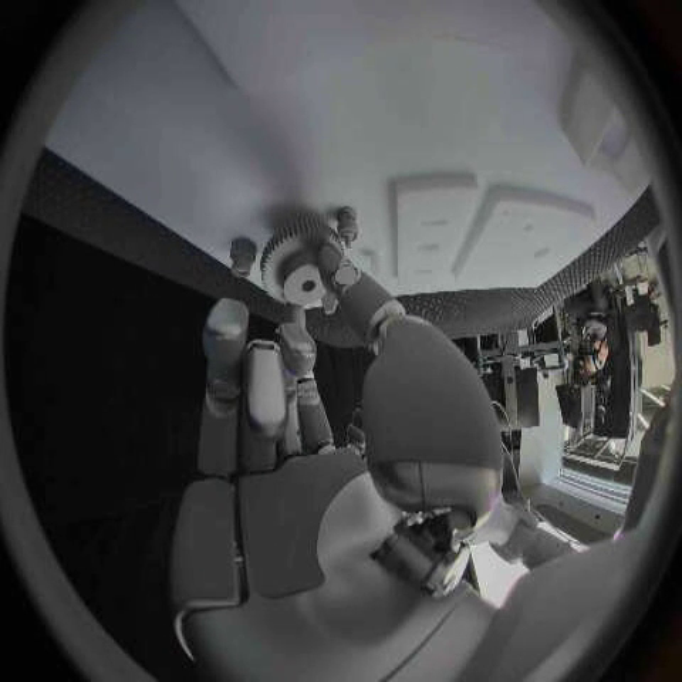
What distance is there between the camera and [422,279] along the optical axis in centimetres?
20.1

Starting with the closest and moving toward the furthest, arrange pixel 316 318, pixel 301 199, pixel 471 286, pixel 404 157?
1. pixel 404 157
2. pixel 301 199
3. pixel 471 286
4. pixel 316 318

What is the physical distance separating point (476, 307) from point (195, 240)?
40.5 cm

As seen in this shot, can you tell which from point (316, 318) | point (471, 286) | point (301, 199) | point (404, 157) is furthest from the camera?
point (316, 318)

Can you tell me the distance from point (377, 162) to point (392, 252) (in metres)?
0.083

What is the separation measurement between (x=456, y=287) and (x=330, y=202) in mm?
196

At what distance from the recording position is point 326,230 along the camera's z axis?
0.384 ft

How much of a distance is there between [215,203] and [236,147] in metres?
0.043

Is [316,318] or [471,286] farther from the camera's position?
[316,318]

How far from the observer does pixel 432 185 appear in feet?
0.283

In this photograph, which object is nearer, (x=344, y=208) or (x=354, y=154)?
(x=354, y=154)

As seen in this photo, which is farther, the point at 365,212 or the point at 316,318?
the point at 316,318

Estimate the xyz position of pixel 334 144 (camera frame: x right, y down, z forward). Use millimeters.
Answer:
(0, -76, 75)

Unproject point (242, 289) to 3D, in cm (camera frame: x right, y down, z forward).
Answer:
(-12.3, -5.4, 23.2)

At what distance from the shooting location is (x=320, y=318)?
363mm

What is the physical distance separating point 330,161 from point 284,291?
0.243 ft

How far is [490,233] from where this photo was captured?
4.48 inches

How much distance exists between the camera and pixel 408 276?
0.181m

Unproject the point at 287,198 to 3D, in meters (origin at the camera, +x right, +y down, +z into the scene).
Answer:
(-0.030, -0.072, 0.106)

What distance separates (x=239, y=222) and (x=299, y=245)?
51 mm

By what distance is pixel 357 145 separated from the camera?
75 mm

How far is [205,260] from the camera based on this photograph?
0.532 feet

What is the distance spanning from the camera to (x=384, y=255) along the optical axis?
16.5 centimetres
